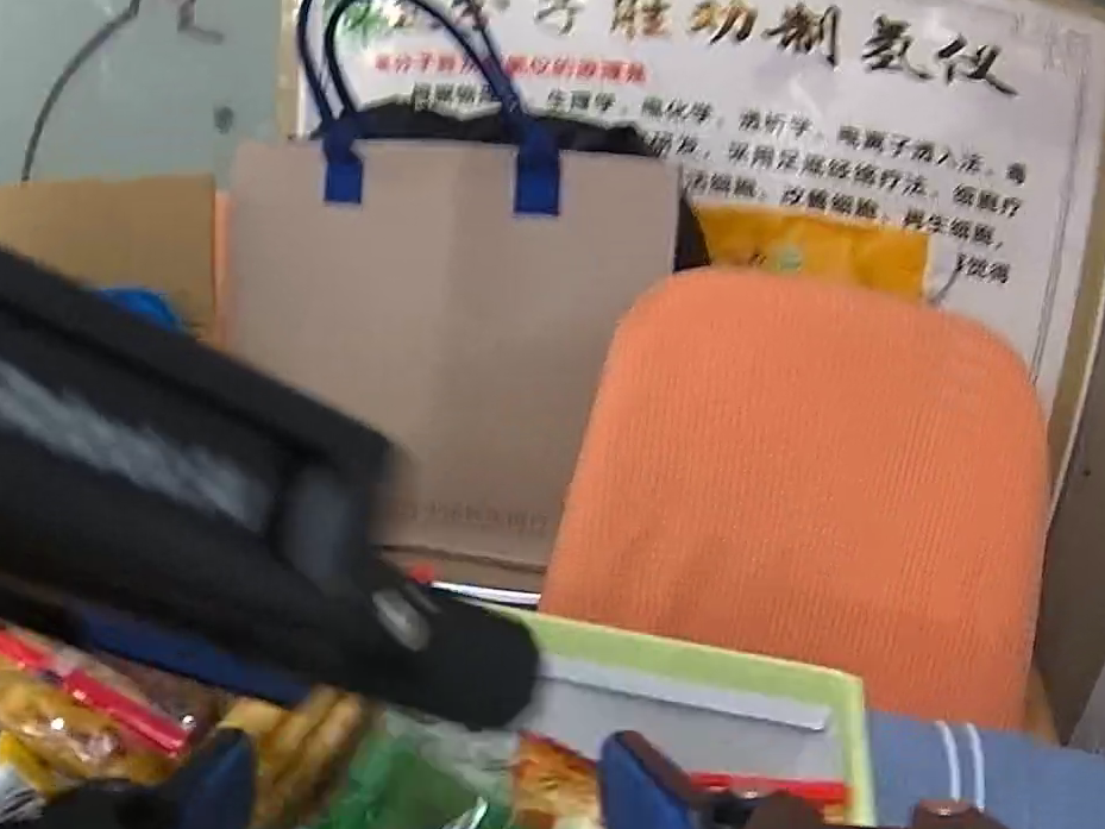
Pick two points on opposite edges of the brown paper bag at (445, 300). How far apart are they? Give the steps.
Actual size ≈ 39.3 cm
Opposite edges: (423, 563), (459, 143)
Apparent size = √((459 - 423)² + (563 - 143)²) = 422 px
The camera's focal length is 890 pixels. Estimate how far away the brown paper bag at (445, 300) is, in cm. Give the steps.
Distance = focal length × actual size / apparent size = 890 × 39.3 / 422 = 82.9 cm
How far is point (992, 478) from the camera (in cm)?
55.0
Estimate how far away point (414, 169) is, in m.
0.743
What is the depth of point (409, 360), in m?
0.800
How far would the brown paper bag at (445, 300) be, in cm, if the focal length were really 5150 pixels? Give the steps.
Distance = focal length × actual size / apparent size = 5150 × 39.3 / 422 = 479.6 cm
